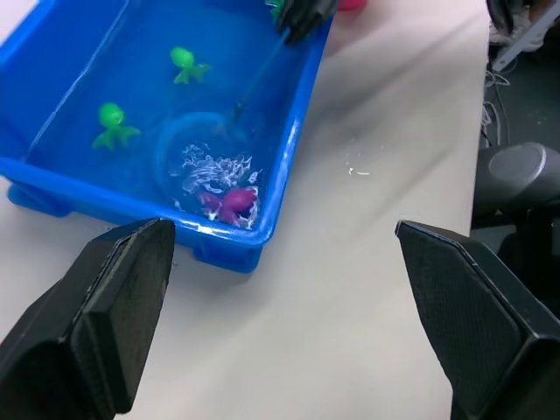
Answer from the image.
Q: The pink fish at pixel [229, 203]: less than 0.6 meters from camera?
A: yes
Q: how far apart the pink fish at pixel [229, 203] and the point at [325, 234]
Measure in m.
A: My estimate is 0.08 meters.
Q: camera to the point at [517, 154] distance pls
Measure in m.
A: Roughly 0.41 meters.
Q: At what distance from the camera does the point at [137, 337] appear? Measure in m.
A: Its depth is about 0.07 meters.
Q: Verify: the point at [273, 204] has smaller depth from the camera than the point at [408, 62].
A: yes
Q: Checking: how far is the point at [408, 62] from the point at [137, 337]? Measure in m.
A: Somewhere around 0.40 meters.
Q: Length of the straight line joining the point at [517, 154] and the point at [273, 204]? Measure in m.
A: Estimated: 0.37 meters.
